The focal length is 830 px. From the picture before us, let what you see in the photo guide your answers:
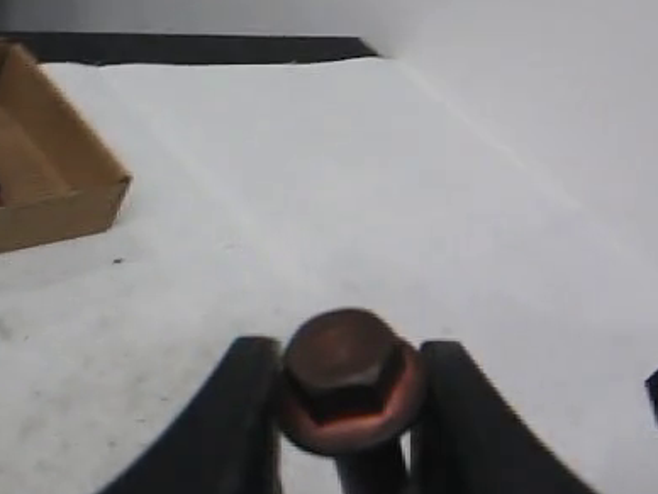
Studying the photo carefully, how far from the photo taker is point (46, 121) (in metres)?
0.531

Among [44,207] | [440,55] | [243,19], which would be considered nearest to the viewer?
[44,207]

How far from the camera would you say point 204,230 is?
55.4 centimetres

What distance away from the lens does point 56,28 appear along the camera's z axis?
48.88 inches

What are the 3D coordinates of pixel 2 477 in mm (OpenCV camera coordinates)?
(-135, 95, 361)

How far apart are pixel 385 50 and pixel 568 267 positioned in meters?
0.306

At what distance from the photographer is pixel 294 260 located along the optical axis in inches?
22.29

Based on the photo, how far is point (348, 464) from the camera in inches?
4.22

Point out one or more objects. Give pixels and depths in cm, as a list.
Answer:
- copper bolt (356, 398): 9.8 cm

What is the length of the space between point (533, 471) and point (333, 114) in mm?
720

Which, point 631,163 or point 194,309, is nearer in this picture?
point 194,309

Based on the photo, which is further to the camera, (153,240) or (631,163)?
(631,163)

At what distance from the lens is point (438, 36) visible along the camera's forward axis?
0.824 m

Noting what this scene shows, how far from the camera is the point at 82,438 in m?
0.391

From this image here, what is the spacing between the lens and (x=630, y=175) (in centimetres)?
73.3

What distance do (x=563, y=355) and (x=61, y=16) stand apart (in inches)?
36.99

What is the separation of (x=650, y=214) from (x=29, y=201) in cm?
51.2

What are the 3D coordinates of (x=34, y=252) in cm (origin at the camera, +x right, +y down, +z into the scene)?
(-16.5, 0.2, 47.5)
